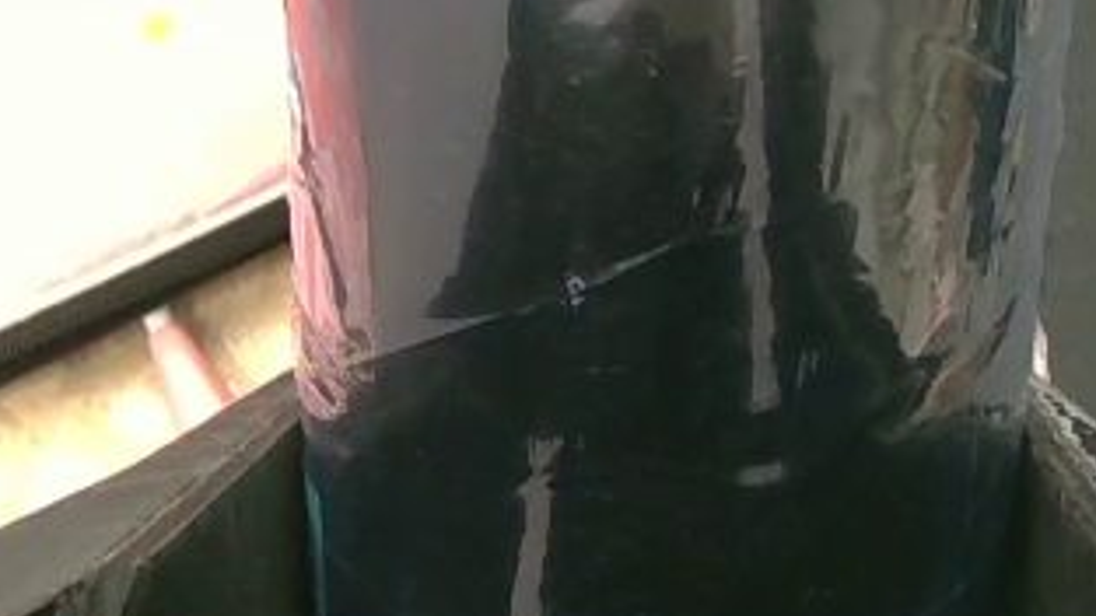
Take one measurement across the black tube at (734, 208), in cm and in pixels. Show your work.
Physical size ≈ 5.6 cm
Edges: (299, 208), (1045, 208)
Size in the image = 1045 − 299 = 746 px
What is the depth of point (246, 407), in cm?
12.8
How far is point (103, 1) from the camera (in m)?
0.360
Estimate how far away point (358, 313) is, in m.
0.098
